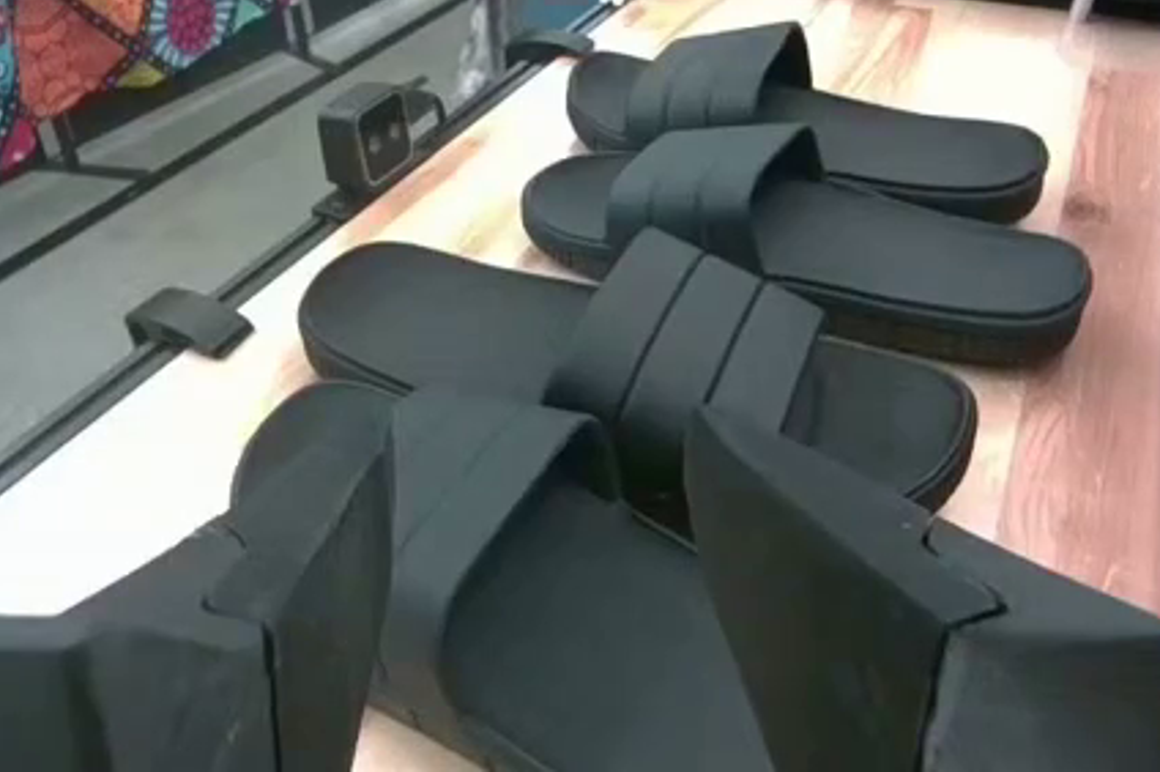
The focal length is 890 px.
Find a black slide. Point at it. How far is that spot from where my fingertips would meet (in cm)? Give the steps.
Where the fingertips would meet: pixel (548, 437), depth ≈ 10.9 cm
Black slide: pixel (934, 283), depth ≈ 35.8 cm
Ahead = object depth − fingertip depth = 35.8 − 10.9 = 24.9 cm
Right of the fingertips ≈ 18.0 cm
Down from the fingertips ≈ -1.9 cm
Total distance = √(ahead² + right² + down²) = √(24.9² + 18.0² + (-1.9)²) = 30.8 cm
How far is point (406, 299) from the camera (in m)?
0.369
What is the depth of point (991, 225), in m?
0.387
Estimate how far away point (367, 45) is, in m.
2.995
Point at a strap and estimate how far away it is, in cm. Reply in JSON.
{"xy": [696, 88], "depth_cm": 45.8}
